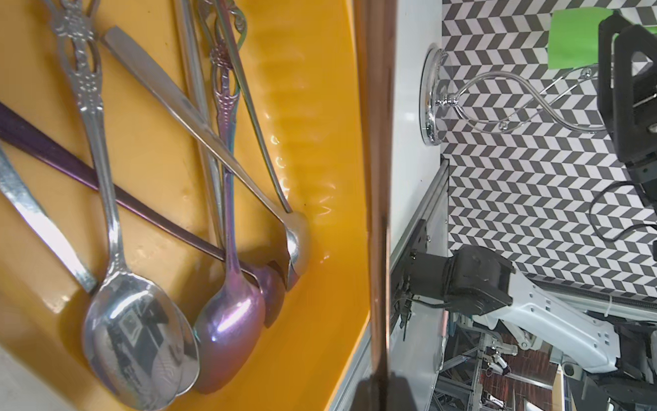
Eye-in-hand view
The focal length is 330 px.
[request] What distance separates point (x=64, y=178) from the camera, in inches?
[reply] The depth is 5.4 in.
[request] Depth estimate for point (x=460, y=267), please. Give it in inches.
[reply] Looks like 16.6 in.
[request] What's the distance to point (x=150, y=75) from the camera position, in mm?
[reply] Roughly 157 mm.
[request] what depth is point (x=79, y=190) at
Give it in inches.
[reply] Estimated at 5.6 in.
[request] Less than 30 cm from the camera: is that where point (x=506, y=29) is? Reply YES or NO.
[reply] NO
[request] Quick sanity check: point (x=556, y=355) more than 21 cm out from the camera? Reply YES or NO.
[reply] YES
